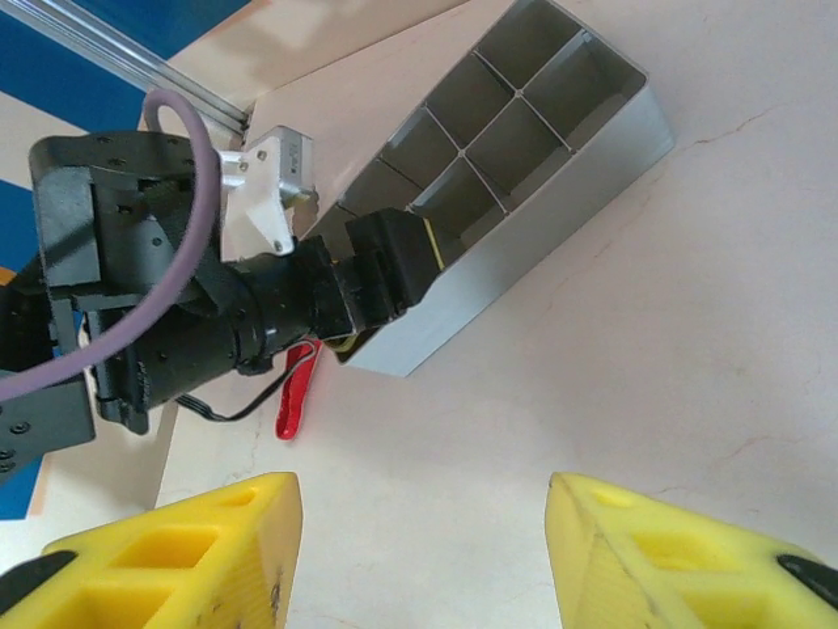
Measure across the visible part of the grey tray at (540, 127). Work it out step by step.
Real size ≈ 17.1 cm
Opposite edges: (409, 118), (534, 263)
Size in pixels = √((534 − 409)² + (263 − 118)²) = 191 px
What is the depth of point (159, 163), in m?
0.208
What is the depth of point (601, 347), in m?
0.379
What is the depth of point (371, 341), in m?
0.418
